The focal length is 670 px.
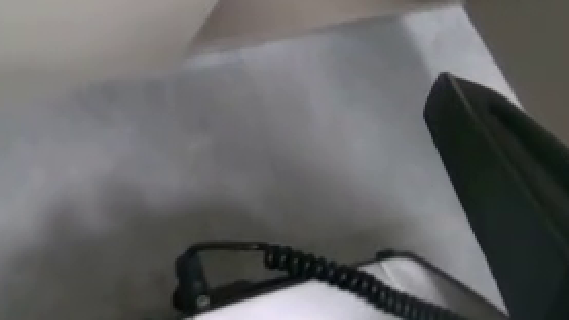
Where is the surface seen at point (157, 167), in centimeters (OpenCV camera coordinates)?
(-15.0, 0.8, 77.3)

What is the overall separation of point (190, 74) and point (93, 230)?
225 millimetres

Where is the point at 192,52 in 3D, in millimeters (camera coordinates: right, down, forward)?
(-98, -112, 696)

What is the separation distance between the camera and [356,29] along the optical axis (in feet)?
3.013

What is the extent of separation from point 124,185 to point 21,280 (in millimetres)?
155

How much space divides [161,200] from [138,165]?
48mm

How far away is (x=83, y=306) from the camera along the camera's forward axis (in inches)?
27.81

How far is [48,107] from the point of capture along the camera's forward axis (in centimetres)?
73.8

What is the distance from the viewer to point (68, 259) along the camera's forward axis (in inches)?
28.00

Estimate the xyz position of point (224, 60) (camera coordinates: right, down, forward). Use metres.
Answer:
(-0.077, -0.124, 0.837)

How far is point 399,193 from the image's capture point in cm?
88.5

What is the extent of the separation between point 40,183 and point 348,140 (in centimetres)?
38.3

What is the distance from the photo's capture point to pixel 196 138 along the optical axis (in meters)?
0.800

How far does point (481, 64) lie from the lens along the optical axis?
976 mm

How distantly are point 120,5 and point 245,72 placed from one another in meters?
0.365

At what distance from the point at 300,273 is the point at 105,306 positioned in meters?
0.267

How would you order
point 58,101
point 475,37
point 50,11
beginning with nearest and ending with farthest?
1. point 50,11
2. point 58,101
3. point 475,37

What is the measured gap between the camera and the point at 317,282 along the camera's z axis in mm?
562

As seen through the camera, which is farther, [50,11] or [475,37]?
[475,37]

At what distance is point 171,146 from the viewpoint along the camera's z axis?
0.786 m

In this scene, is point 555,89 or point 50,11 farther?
point 555,89

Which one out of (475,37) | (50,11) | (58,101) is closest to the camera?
(50,11)
